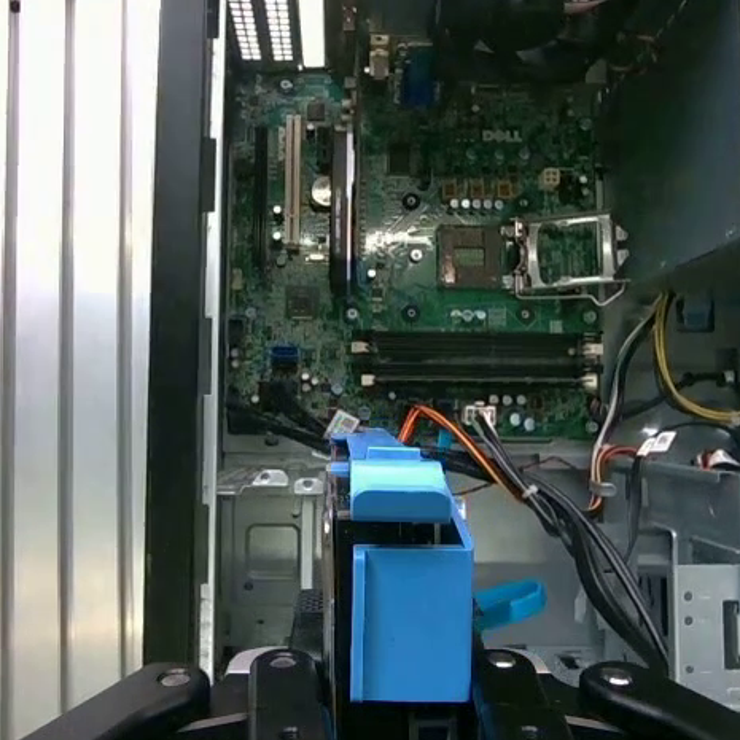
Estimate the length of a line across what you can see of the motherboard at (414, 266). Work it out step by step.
Physical span ≈ 22.5 cm
Edges: (412, 403), (418, 47)
Apparent span = √((418 - 412)² + (403 - 47)²) = 356 px
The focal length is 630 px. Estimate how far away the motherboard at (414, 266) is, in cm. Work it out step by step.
Depth = focal length · physical span / apparent span = 630 · 22.5 / 356 = 39.8 cm
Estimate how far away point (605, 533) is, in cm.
36.3
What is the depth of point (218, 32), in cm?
26.9
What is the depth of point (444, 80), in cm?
37.9
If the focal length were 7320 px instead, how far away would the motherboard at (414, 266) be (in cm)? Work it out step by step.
Depth = focal length · physical span / apparent span = 7320 · 22.5 / 356 = 462.6 cm
